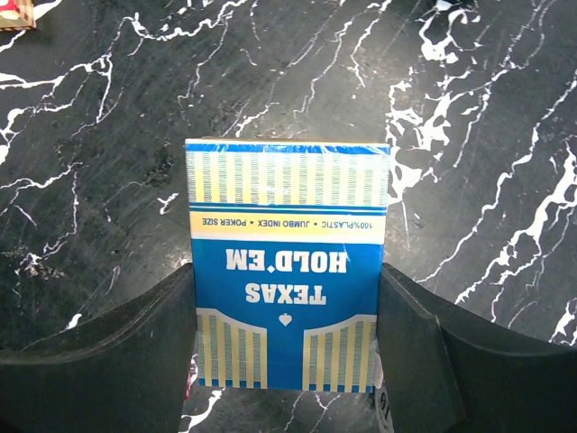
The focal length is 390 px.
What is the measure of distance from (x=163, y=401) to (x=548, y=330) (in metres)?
0.273

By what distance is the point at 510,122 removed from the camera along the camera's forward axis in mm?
258

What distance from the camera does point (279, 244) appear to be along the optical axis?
0.129 m

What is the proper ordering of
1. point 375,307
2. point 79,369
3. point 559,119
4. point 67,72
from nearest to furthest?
1. point 79,369
2. point 375,307
3. point 67,72
4. point 559,119

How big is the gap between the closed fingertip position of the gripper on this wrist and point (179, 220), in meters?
0.116

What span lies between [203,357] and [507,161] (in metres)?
0.231

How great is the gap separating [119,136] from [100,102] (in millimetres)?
23

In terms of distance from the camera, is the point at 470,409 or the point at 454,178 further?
the point at 454,178

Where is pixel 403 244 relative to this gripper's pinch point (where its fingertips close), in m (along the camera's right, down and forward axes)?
(0.076, -0.003, 0.106)

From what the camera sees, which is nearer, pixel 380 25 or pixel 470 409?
pixel 470 409

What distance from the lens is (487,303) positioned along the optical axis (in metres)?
0.262

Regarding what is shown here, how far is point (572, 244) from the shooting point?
0.873 ft

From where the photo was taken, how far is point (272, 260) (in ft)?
0.427

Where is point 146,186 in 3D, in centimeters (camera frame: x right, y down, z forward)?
(-8.7, -1.8, 24.0)

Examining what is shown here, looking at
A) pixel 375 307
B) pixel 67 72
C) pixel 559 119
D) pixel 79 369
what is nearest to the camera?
pixel 79 369

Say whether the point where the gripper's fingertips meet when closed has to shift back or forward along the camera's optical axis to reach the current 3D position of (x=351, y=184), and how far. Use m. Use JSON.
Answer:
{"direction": "back", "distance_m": 0.025}

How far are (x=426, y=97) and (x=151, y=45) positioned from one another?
17.6 centimetres

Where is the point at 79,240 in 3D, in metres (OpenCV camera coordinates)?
(-0.127, 0.015, 0.238)

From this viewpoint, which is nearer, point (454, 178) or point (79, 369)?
point (79, 369)

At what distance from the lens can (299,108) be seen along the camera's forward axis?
0.246 m

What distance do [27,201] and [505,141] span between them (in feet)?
1.001

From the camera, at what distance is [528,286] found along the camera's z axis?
264 mm

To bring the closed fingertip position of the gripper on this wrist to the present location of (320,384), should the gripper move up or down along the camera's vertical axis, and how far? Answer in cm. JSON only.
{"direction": "down", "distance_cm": 4.0}

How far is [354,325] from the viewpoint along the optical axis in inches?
5.26

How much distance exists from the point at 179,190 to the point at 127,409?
175 millimetres

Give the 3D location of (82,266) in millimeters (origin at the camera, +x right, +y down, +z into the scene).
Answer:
(-126, 31, 238)

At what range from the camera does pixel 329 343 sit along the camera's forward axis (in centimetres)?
13.5
